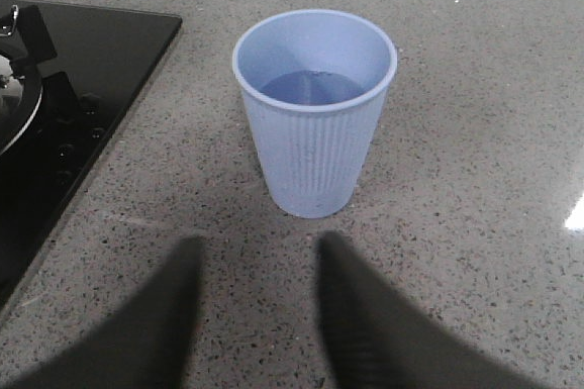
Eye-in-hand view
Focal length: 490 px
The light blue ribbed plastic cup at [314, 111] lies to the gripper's right.
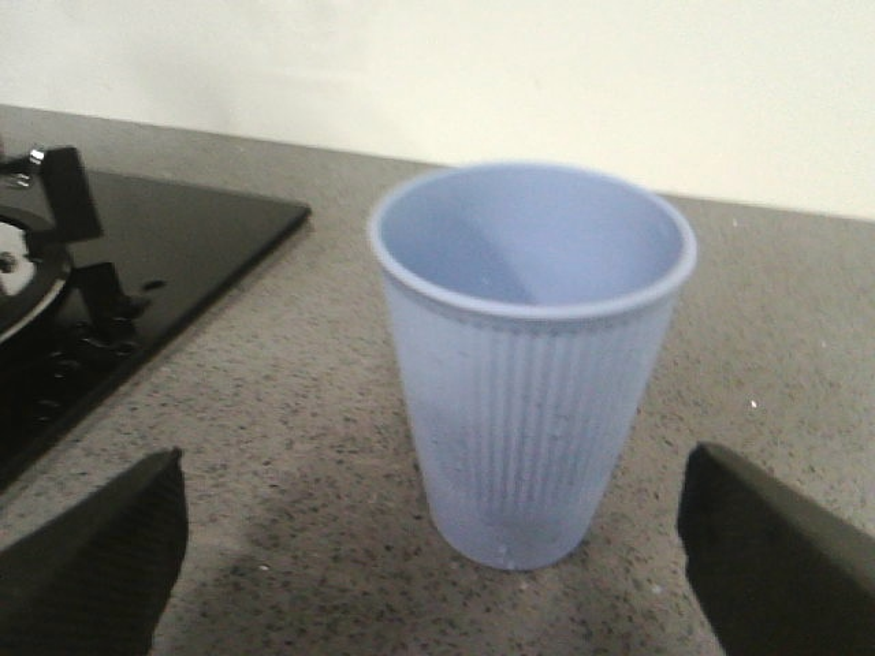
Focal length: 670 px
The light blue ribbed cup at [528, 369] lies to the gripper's right.
